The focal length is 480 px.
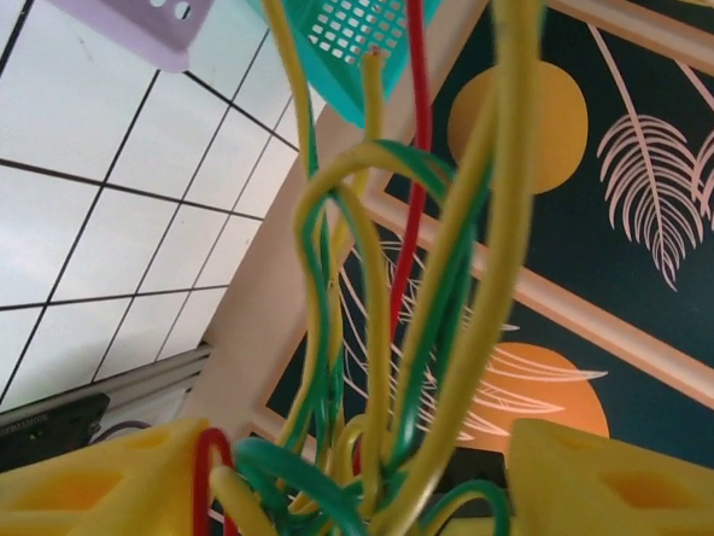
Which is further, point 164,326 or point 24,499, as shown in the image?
point 164,326

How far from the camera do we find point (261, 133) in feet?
1.644

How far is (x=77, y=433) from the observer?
0.461 metres

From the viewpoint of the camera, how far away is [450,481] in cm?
16.3

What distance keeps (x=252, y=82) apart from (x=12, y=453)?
37.0cm

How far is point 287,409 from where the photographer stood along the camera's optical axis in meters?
0.686

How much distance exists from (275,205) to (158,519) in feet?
2.007

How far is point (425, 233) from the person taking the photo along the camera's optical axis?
64.1 cm

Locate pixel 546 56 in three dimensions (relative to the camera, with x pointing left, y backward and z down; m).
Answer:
(-0.245, -0.611, -0.273)

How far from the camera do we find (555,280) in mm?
612

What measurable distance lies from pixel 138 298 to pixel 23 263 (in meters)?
0.149

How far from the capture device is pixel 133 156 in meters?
0.351

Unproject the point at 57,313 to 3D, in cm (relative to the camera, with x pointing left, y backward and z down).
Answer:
(23.3, -36.6, 3.5)

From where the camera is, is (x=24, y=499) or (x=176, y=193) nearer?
(x=24, y=499)

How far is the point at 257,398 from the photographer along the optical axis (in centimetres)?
69.2

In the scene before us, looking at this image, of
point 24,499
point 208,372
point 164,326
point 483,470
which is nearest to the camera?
point 24,499

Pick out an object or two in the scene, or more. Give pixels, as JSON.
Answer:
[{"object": "red cable", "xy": [422, 121]}]

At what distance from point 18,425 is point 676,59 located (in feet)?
2.599
